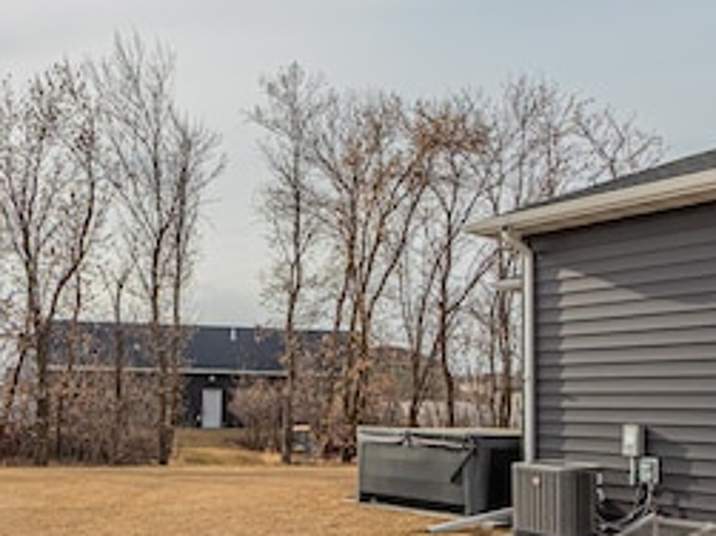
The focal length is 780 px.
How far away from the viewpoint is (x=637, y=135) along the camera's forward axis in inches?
757

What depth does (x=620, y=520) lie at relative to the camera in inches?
254

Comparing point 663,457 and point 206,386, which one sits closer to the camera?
point 663,457

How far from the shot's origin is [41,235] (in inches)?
659

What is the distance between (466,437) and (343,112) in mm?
12424

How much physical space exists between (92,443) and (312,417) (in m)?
4.94

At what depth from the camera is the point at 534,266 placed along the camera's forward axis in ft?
24.5

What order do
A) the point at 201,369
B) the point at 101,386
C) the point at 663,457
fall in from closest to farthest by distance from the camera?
the point at 663,457 → the point at 101,386 → the point at 201,369

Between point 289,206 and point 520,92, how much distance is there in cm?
621

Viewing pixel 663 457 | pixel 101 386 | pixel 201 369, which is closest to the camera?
pixel 663 457

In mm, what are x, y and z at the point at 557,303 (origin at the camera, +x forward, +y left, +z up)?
(7261, -1771, -353)

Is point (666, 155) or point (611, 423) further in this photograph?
point (666, 155)

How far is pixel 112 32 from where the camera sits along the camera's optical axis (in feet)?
58.2

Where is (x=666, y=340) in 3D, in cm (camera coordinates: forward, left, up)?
(648, -244, -61)

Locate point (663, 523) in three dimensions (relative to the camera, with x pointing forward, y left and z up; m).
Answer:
(6.15, -2.36, -2.01)

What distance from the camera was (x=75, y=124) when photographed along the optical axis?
1733 cm

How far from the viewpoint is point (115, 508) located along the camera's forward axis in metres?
7.80

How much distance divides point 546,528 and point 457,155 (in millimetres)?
13326

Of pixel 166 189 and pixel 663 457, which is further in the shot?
pixel 166 189

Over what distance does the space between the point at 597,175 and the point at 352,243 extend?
6075 millimetres

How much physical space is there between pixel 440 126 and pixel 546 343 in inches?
454

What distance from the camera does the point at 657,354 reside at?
650 cm

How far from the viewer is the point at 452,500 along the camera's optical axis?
24.0 ft
